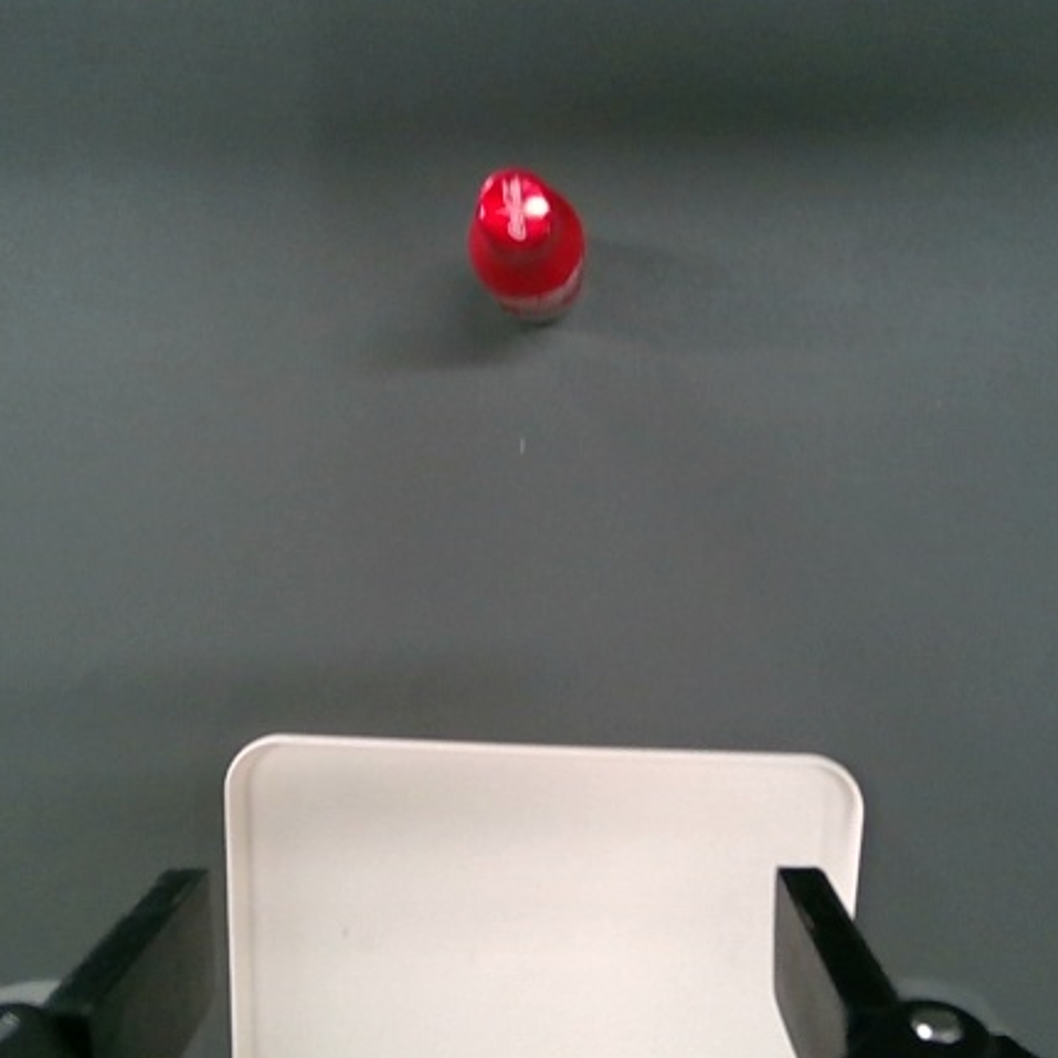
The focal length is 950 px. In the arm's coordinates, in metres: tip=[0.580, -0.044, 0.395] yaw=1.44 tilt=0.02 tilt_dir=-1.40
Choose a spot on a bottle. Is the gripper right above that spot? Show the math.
Bottle: pixel (524, 237)
Going straight down, the gripper lands at: (543, 560)
Offset right in the picture ≈ 0.000 m
Offset up in the picture ≈ 0.145 m
Picture right, in the arm's axes = (cos(yaw), sin(yaw)) = (cos(1.44), sin(1.44)) = (0.130, 0.991)
Picture up, in the arm's axes = (-sin(yaw), cos(yaw)) = (-0.991, 0.130)
Move = offset right × picture right + offset up × picture up = 0.000 × (0.130, 0.991) + 0.145 × (-0.991, 0.130) = (-0.144, 0.019) m
Target = tip + move = (0.580, -0.044) + (-0.144, 0.019) = (0.436, -0.025) m
Distance to move = √((-0.144)² + 0.019²) = 0.145 m
Lined up (within 0.02 m)? 0.145 ≥ 0.02, so no
